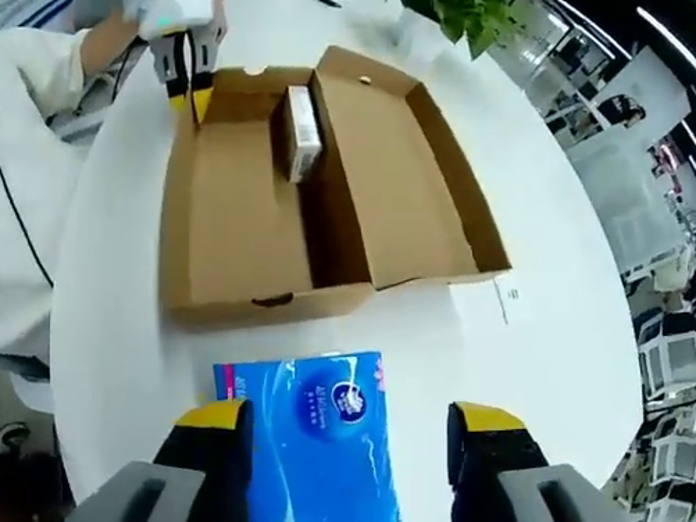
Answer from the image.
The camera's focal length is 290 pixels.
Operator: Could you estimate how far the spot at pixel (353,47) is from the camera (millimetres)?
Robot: 557 mm
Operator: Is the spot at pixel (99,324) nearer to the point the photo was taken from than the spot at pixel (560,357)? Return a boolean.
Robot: true
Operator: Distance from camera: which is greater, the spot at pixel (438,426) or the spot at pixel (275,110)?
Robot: the spot at pixel (275,110)
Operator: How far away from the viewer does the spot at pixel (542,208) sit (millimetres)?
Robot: 523 mm
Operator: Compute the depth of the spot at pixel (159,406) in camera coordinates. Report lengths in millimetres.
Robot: 206 mm
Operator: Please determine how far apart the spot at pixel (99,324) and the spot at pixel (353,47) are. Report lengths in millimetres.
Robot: 714 mm
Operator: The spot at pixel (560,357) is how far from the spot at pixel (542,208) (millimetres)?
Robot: 314 mm
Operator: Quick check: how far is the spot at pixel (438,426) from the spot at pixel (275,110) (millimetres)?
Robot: 454 mm
